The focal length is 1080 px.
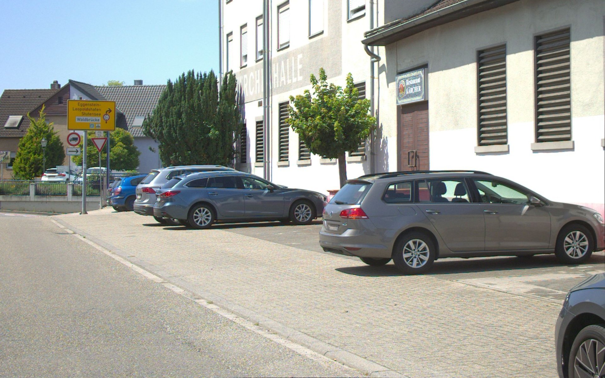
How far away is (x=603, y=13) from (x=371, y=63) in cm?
1154

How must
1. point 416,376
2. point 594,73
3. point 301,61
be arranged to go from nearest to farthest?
1. point 416,376
2. point 594,73
3. point 301,61

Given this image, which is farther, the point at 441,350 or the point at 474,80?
the point at 474,80

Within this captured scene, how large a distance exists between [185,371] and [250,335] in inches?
82.2

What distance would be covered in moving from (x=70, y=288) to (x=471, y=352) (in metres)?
6.93

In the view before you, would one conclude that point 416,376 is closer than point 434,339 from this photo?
Yes

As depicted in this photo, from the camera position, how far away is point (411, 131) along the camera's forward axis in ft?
89.4

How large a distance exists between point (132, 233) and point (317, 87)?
9951 mm

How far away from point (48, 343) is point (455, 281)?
671 centimetres

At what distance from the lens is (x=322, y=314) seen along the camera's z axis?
38.3 ft

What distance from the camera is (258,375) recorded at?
8.34 meters

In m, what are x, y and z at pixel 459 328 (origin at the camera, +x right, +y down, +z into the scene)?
(1.54, 1.38, 10.47)

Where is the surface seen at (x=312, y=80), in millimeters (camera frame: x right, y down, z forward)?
(389, -3352, 34845)

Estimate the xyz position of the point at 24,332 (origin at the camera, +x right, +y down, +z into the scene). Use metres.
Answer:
(-2.65, 1.41, 10.35)

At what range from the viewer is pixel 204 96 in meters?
41.5

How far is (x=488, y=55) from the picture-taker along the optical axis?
22.9m

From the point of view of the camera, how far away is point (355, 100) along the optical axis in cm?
2833

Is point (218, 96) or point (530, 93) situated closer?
point (530, 93)

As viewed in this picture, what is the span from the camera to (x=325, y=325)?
10.9 meters

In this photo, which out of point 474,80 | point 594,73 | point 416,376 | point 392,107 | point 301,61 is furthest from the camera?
point 301,61

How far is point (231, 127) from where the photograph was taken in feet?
138

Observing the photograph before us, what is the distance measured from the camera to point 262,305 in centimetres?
1245

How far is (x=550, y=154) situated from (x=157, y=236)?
30.5 ft
